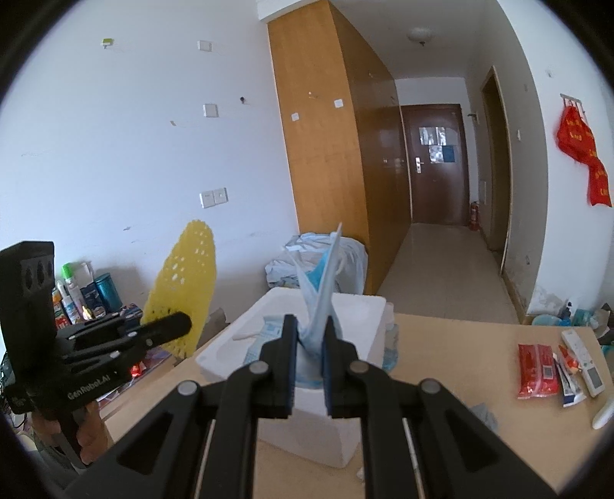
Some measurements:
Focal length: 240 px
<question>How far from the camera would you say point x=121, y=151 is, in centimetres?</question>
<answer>70.5 centimetres.</answer>
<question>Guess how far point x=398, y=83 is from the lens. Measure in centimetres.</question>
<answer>281.3 centimetres.</answer>
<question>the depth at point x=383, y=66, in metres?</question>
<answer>2.159 metres.</answer>
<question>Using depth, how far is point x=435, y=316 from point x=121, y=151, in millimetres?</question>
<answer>2128 millimetres.</answer>
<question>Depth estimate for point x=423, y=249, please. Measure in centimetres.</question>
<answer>263.9 centimetres.</answer>
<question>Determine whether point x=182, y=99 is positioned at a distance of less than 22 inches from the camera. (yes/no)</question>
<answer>No.</answer>
